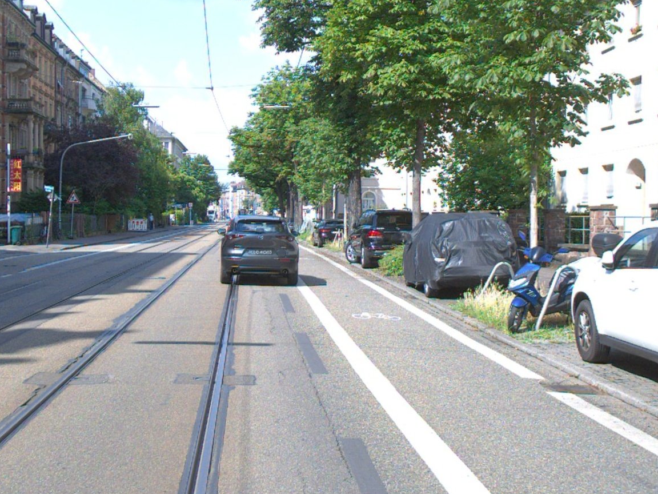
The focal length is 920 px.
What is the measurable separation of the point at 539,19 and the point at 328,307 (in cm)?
566

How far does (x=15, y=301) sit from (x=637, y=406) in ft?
37.0

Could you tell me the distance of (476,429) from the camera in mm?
7116

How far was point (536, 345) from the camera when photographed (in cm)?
1224

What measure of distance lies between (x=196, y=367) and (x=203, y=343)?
6.25 ft

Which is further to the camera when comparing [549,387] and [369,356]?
[369,356]

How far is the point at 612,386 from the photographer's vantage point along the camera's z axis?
9450 mm

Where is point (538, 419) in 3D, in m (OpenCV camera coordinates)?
(1.68, 1.32, 7.61)

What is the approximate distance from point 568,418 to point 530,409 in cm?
36

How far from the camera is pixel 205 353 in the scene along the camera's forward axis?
1028 cm

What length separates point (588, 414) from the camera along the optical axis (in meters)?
8.00

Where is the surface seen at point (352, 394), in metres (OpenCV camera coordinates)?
(0.20, 1.23, 8.19)

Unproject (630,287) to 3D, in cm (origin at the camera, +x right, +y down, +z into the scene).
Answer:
(310, 39, 973)

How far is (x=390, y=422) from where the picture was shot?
722 centimetres

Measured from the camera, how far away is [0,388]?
26.5 ft

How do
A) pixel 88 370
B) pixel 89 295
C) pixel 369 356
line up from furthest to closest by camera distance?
pixel 89 295 > pixel 369 356 > pixel 88 370

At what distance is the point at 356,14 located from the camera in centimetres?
2514

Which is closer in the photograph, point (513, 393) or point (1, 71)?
point (513, 393)

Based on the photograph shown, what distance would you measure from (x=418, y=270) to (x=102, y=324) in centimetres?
911

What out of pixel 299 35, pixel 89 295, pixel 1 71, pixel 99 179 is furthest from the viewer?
pixel 99 179

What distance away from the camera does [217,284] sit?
20.6 meters

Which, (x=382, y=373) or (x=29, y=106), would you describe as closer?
(x=382, y=373)

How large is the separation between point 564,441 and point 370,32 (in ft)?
61.5
